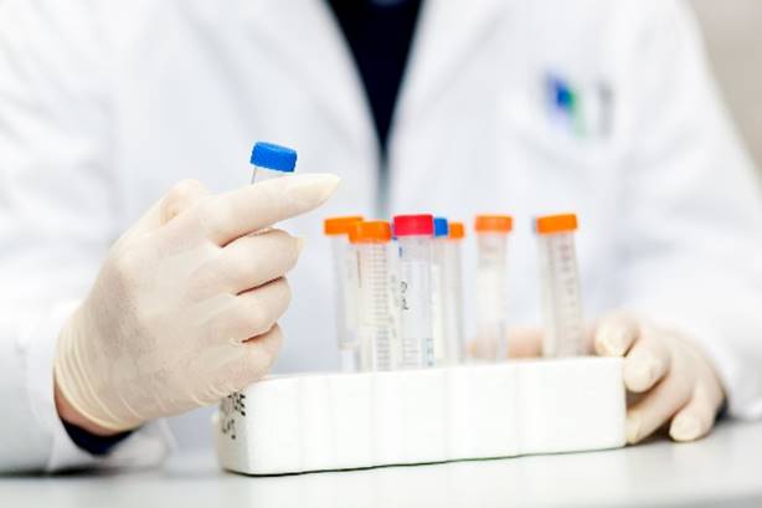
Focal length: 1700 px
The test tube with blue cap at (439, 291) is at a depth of 93.3cm.
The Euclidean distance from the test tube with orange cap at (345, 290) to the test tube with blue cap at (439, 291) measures 5.2cm.
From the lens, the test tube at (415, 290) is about 89.6cm away.
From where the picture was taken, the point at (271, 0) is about 121.7cm away.
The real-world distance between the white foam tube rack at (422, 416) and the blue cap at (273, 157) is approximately 15.1cm.
